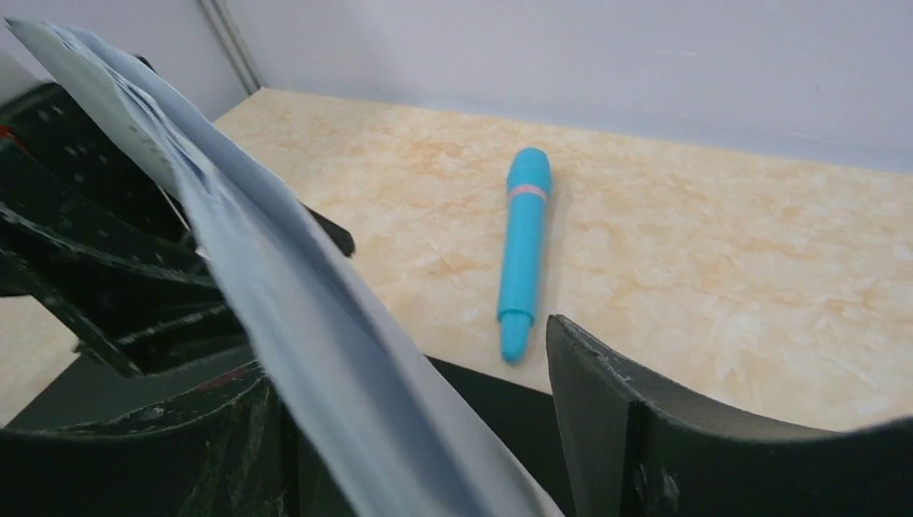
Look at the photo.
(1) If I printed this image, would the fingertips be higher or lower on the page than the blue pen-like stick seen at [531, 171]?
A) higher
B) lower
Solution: B) lower
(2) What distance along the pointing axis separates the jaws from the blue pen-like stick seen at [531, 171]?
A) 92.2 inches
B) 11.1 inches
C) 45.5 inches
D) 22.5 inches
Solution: B) 11.1 inches
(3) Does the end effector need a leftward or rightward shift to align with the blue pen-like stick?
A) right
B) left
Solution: A) right
